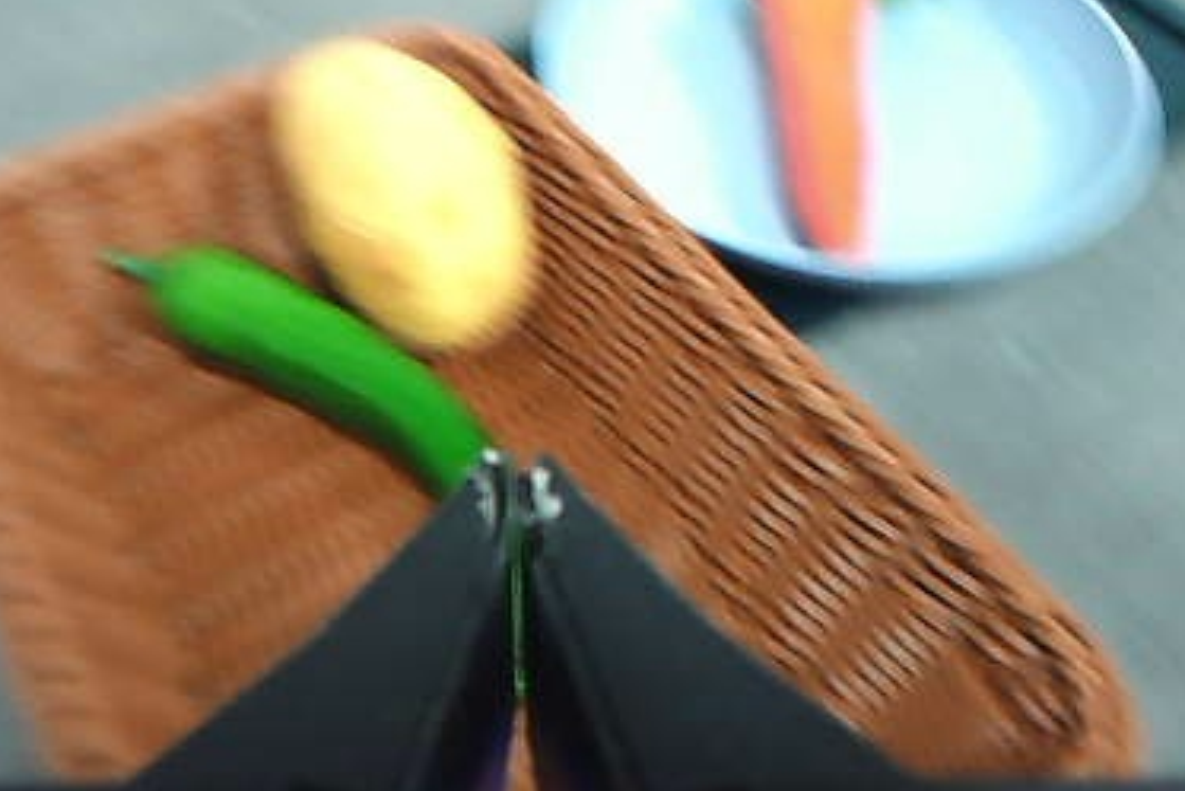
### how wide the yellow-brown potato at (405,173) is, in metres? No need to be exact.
around 0.06 metres

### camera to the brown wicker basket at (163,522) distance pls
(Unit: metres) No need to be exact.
around 0.38 metres

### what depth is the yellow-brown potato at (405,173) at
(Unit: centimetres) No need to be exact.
around 39 centimetres

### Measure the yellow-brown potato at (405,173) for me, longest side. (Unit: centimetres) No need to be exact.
around 9 centimetres

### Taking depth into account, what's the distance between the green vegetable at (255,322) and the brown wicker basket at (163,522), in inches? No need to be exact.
around 2 inches

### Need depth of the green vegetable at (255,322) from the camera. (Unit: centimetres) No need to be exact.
around 39 centimetres

